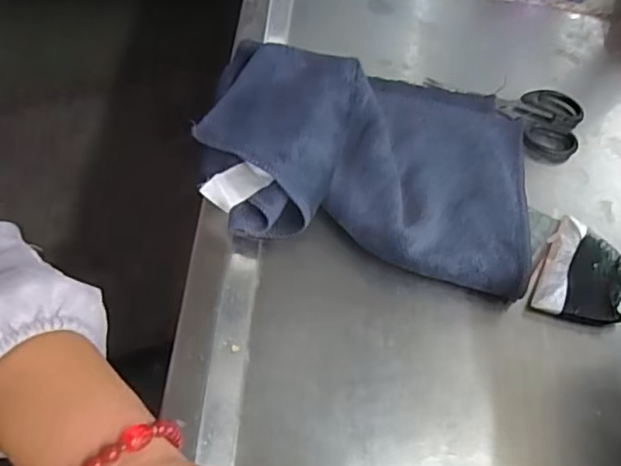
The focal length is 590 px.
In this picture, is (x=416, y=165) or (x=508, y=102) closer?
(x=416, y=165)

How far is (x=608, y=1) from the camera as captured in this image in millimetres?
592

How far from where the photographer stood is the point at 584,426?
360 mm

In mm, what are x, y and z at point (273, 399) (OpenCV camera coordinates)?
(-21, 97, 342)

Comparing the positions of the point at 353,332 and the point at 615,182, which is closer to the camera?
the point at 353,332

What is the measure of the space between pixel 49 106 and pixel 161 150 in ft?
0.864

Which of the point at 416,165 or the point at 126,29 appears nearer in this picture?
the point at 416,165

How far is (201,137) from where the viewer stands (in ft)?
1.415

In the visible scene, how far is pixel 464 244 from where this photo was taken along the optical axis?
0.392 m

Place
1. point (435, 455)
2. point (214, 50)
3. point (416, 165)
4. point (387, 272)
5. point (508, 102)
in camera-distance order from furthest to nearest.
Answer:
point (214, 50), point (508, 102), point (416, 165), point (387, 272), point (435, 455)

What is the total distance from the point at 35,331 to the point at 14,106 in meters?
1.176

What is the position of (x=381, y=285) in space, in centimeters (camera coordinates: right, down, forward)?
(4.7, 3.4, 38.3)

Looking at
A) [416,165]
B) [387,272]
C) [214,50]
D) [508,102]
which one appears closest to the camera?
[387,272]

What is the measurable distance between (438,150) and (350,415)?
216 millimetres

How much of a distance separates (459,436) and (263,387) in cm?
11.8

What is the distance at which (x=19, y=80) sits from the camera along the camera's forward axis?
131.7cm

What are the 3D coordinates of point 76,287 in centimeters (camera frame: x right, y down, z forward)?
(-12.4, 2.9, 31.4)

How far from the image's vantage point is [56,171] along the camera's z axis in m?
1.225

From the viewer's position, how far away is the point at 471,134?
1.522 feet

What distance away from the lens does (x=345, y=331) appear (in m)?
0.365

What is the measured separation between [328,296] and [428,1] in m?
0.337

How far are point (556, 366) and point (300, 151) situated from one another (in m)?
0.218

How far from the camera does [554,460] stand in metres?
0.344
